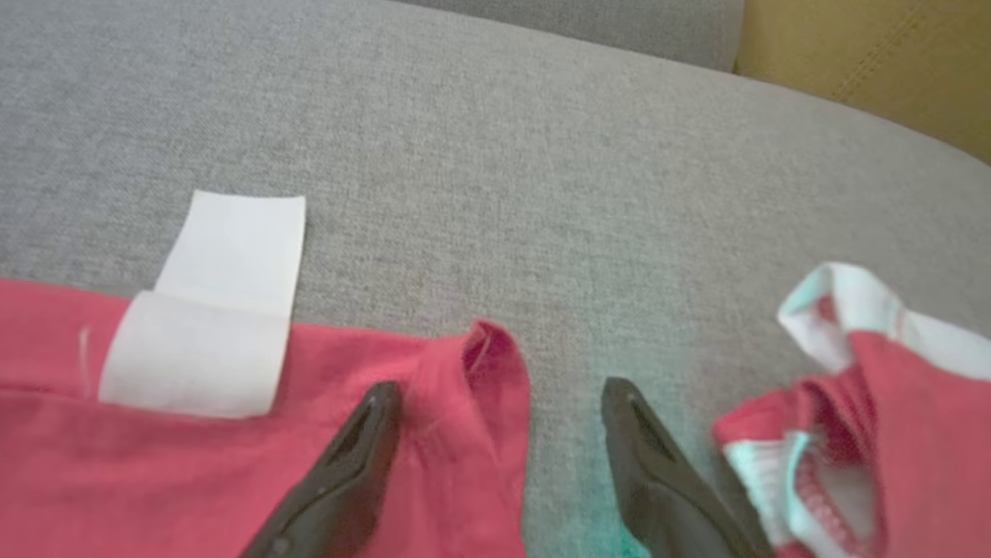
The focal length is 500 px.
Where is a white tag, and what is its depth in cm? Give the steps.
Location: (218, 316)
Edge pixels: (144, 290), (291, 314)
Size in the image = √((291 - 144)² + (314 - 290)²) = 149 px
Real size ≈ 2.9 cm
Depth = focal length × real size / size in the image = 500 × 2.9 / 149 = 9.7 cm
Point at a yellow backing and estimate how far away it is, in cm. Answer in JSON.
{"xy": [938, 52], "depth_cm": 28.1}
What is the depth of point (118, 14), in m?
0.144
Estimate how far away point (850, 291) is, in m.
0.086
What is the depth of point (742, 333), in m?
0.133
